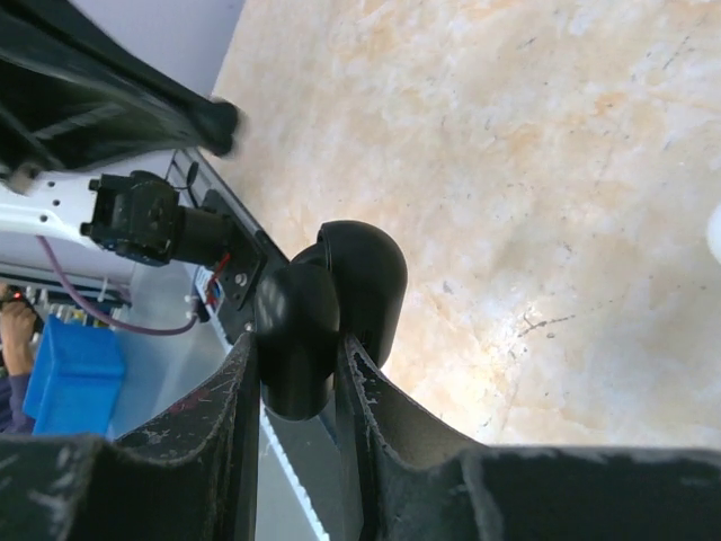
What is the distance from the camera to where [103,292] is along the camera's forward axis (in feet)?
2.692

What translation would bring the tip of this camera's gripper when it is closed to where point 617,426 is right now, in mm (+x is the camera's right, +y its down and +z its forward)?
(135, 50, 84)

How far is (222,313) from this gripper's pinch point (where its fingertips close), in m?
0.416

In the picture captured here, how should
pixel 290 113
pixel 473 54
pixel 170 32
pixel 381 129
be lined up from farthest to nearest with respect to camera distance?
pixel 170 32 > pixel 290 113 > pixel 381 129 > pixel 473 54

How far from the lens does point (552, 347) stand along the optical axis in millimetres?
262

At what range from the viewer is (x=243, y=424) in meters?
0.091

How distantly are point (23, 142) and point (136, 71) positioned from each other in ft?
0.223

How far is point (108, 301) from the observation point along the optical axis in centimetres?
83.3

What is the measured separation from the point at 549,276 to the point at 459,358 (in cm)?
7.3

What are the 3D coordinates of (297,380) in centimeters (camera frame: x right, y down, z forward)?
(-1.7, 2.9, 13.0)

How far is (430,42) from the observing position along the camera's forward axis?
1.217 feet

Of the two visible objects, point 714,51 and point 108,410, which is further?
point 108,410

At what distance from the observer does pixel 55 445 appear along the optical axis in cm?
3.3

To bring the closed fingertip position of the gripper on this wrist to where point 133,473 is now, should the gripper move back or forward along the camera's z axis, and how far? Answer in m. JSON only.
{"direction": "back", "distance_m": 0.107}

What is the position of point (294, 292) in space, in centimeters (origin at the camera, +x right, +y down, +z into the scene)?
(-1.7, 0.6, 12.1)

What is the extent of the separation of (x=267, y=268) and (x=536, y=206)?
0.285 meters

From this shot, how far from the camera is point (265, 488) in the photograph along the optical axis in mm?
421

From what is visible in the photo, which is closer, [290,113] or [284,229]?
[284,229]

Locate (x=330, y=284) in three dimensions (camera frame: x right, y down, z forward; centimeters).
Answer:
(-0.8, 0.4, 12.6)

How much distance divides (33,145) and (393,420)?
0.666 ft

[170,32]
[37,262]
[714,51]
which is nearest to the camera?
[714,51]

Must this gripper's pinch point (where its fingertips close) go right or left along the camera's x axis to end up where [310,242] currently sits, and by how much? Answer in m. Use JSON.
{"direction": "left", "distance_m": 0.029}

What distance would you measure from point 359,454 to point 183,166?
74.9cm

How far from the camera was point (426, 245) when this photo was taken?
34.0 centimetres

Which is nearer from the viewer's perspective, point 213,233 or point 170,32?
point 213,233

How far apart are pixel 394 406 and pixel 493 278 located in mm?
214

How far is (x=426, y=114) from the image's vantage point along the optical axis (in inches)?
14.23
